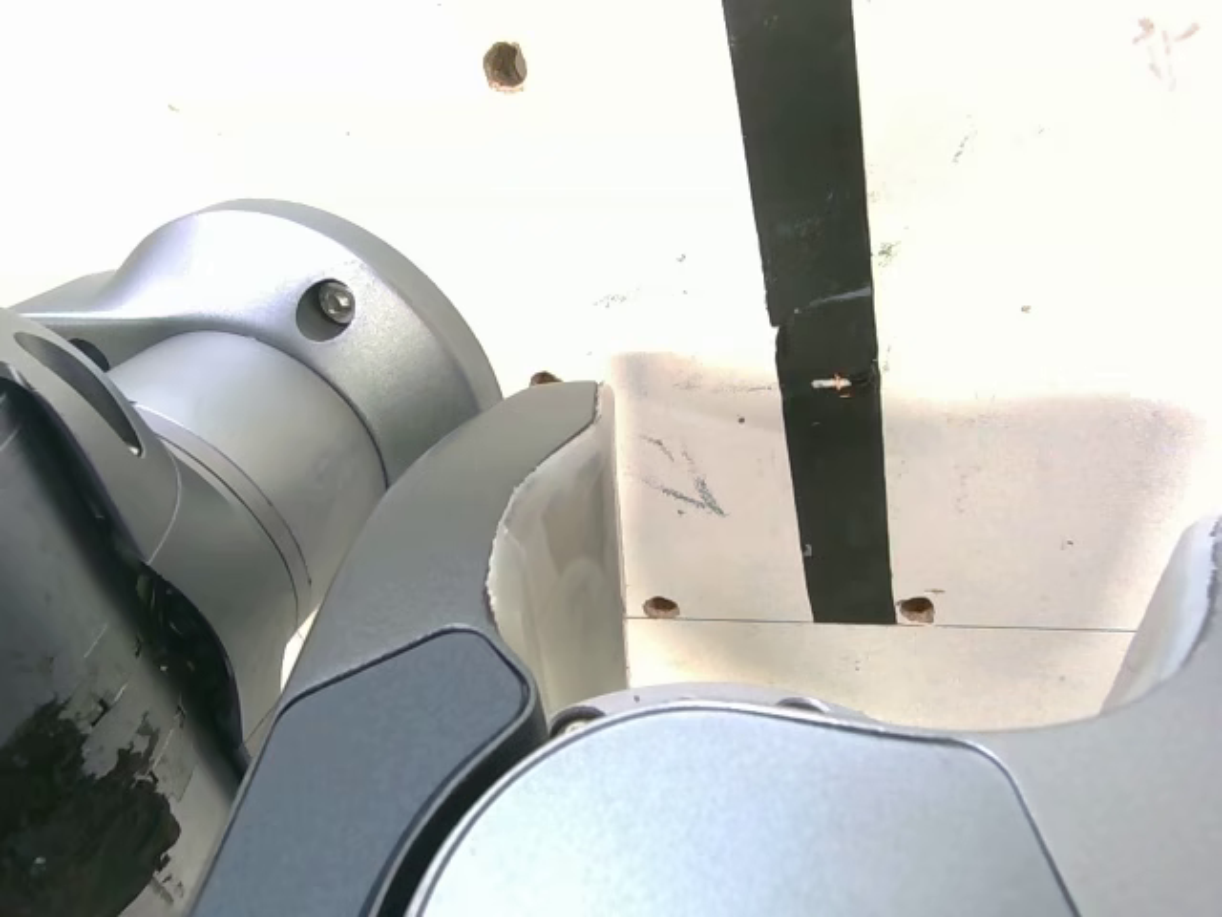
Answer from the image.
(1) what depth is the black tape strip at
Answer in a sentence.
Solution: From where the picture was taken, the black tape strip is about 124 millimetres away.
